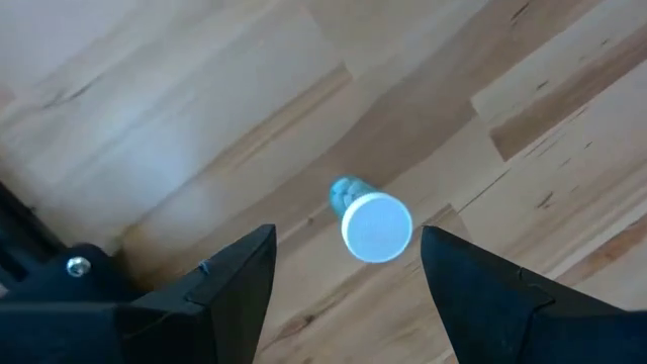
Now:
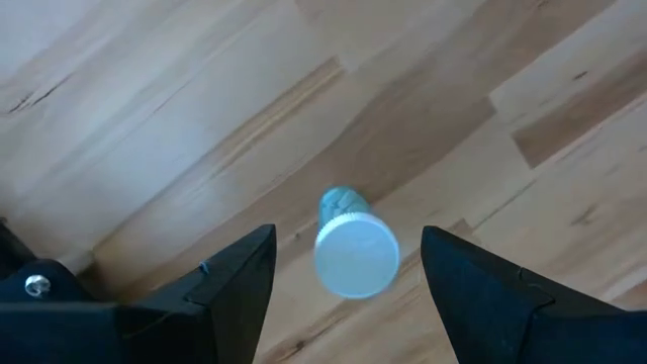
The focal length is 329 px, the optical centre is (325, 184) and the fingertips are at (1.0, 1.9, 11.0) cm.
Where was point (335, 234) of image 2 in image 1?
[361, 210]
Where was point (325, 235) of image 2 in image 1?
[352, 211]
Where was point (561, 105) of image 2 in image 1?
[528, 109]
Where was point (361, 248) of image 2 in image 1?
[381, 221]
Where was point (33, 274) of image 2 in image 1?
[74, 256]
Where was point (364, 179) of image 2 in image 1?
[368, 170]
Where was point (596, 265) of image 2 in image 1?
[554, 241]
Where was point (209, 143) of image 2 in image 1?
[231, 138]
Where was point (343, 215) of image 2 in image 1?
[364, 196]
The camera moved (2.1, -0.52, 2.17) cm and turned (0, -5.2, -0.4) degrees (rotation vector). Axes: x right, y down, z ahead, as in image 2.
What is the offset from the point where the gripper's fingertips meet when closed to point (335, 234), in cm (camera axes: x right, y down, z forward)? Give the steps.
In image 1: (361, 210)
Lens distortion: small
With the camera's turn undone = (361, 210) rotated by (0, 5.2, 0.4) degrees = (391, 211)
Shift in x = 391 - 335 = 56 px
Pixels from centre = 391 - 325 = 66 px
Depth = (focal length * move right - pixels from centre * move ahead) / shift = (329 * 2.1 - 66 * 2.17) / 56 = (690.9 - 143.22) / 56 = 547.68 / 56 = 9.8 cm
Right of the camera = (x - centre x) * depth / focal length = (335 - 325) * 9.8 / 329 = 0.3 cm
Down from the camera = (y - centre y) * depth / focal length = (234 - 184) * 9.8 / 329 = 1.5 cm
Offset = (right, down, depth) - fingertips = (0.3, 1.5, 9.8) - (1.0, 1.9, 11.0) = (-0.7, -0.4, -1.2) cm
Between the fingers? yes
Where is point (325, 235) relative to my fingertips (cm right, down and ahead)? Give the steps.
In image 1: (352, 211)
Lens distortion: small
With the camera's turn undone = (352, 211) rotated by (0, 5.2, 0.4) degrees = (382, 212)
Shift in x = 382 - 325 = 57 px
Pixels from centre = 382 - 325 = 57 px
Depth = (focal length * move right - pixels from centre * move ahead) / shift = (329 * 2.1 - 57 * 2.17) / 57 = (690.9 - 123.69) / 57 = 567.21 / 57 = 10.0 cm
Right of the camera = (x - centre x) * depth / focal length = (325 - 325) * 10.0 / 329 = 0.0 cm
Down from the camera = (y - centre y) * depth / focal length = (235 - 184) * 10.0 / 329 = 1.6 cm
Offset = (right, down, depth) - fingertips = (0.0, 1.6, 10.0) - (1.0, 1.9, 11.0) = (-1.0, -0.3, -1.0) cm
Between the fingers? yes
